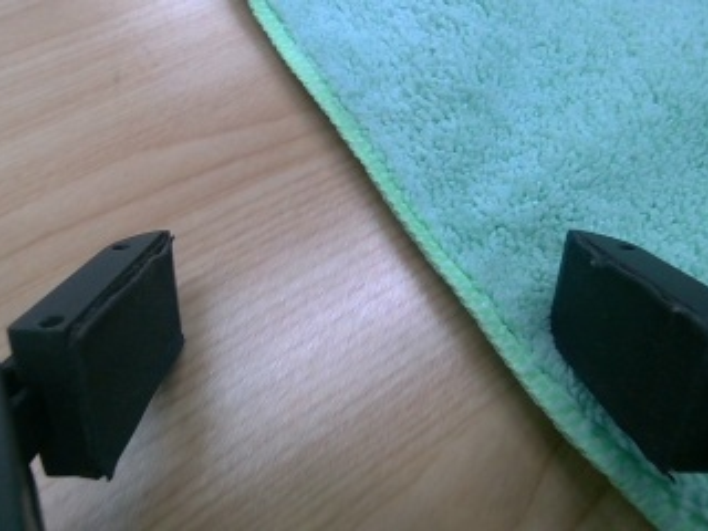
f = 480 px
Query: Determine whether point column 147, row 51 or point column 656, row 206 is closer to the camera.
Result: point column 656, row 206
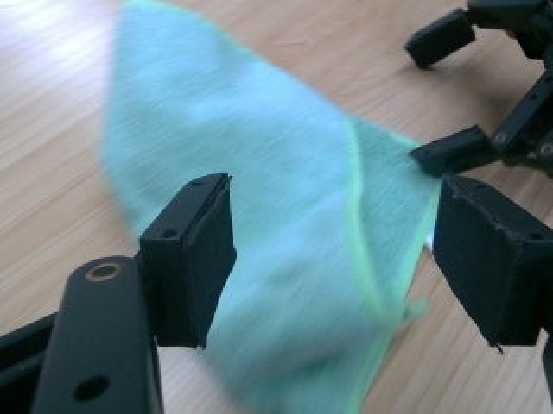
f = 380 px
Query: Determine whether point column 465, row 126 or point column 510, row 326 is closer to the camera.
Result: point column 510, row 326
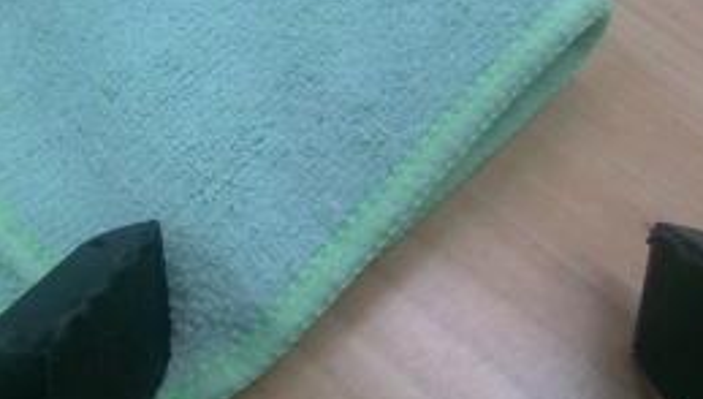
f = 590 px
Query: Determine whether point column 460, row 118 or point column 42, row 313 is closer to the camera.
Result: point column 42, row 313
